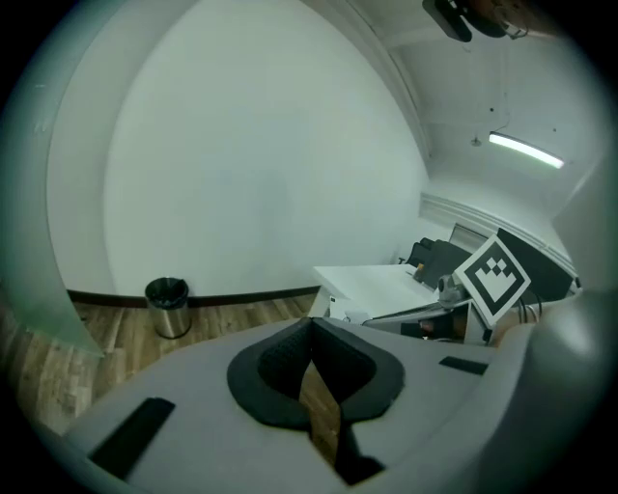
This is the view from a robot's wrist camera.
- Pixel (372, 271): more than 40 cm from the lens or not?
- yes
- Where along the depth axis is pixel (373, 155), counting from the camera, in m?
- roughly 1.316 m
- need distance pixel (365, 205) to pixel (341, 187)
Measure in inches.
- roughly 18.8 in
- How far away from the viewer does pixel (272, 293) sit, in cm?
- roughly 126.3 cm
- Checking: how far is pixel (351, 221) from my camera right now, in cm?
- roughly 151.4 cm
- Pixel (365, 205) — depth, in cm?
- roughly 155.5 cm
